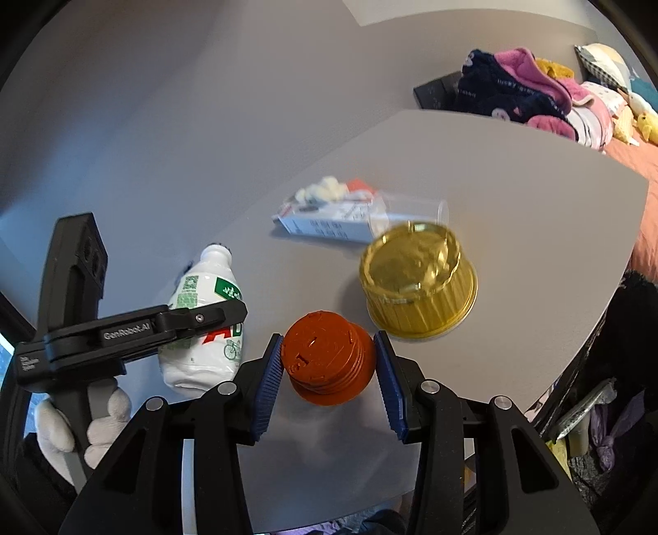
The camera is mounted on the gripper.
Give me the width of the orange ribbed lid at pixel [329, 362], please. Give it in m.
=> 0.042
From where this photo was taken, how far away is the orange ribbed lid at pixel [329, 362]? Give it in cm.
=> 9.4
